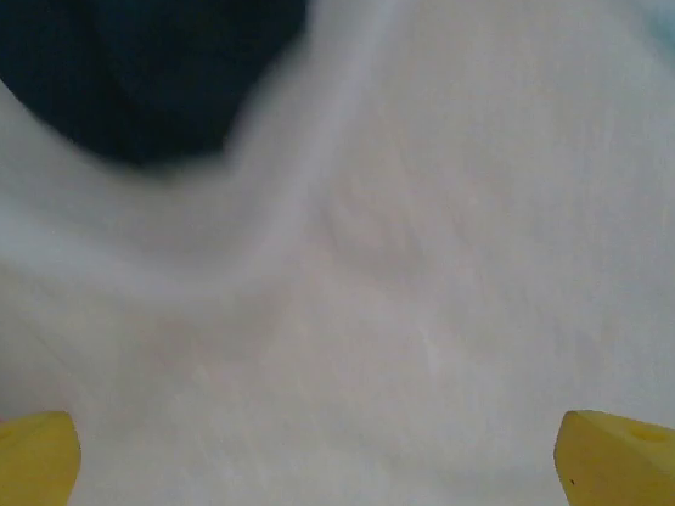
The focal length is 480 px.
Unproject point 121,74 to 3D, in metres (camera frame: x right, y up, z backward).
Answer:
(-0.089, 0.074, -0.192)

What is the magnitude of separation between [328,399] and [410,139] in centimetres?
16.2

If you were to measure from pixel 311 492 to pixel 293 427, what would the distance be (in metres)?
0.039

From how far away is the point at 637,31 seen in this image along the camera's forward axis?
35.2 cm

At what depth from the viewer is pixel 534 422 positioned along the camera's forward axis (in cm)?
31.6

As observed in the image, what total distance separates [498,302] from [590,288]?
0.242 feet

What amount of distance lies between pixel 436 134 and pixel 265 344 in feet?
0.538

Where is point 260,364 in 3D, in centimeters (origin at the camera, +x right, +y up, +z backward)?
(-4.3, -6.2, -26.2)

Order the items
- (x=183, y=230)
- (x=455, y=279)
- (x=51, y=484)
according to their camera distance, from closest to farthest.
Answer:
(x=51, y=484) < (x=183, y=230) < (x=455, y=279)

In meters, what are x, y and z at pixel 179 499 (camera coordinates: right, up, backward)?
(-0.084, -0.131, -0.247)

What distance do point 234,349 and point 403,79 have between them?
18.9 centimetres

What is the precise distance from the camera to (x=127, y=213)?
24.3 centimetres

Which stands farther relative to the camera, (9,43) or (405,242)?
(405,242)

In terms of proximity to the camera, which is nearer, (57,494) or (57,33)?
(57,494)

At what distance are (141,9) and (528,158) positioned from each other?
246 millimetres

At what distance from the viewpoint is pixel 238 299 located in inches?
10.22

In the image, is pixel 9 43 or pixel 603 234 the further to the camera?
pixel 603 234

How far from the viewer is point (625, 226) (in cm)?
34.3

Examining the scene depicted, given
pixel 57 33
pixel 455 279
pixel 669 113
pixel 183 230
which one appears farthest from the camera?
pixel 669 113

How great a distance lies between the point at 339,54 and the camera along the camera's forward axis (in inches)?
11.08

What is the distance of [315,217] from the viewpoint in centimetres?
27.4

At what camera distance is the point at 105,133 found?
0.695ft

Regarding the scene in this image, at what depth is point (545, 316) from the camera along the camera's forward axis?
32.0 cm
